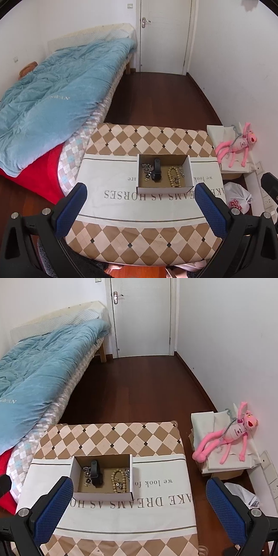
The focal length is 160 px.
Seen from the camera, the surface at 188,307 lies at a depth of 148.4 cm.
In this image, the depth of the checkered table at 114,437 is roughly 58.9 cm.
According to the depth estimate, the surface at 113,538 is 32.5 cm from the camera.
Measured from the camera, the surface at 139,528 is 34.8 cm away.
